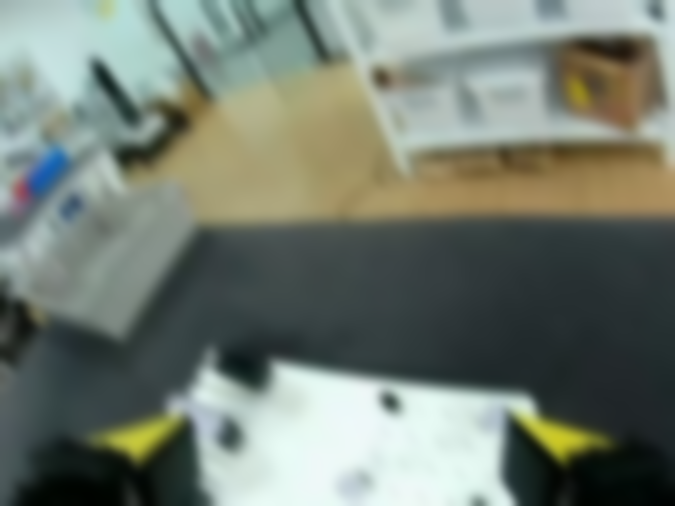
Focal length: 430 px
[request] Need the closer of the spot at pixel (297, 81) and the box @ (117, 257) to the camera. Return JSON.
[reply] {"value": "box @ (117, 257)"}
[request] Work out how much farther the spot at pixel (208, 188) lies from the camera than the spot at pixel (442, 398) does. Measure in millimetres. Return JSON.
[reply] {"value_mm": 2335}
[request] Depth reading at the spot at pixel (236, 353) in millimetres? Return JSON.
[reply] {"value_mm": 346}
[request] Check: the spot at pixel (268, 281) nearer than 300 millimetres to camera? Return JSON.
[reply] {"value": false}
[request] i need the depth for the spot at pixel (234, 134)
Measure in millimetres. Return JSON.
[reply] {"value_mm": 3114}
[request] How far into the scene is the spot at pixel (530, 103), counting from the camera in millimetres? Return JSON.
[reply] {"value_mm": 1358}
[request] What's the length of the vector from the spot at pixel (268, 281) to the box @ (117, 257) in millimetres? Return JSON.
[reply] {"value_mm": 206}
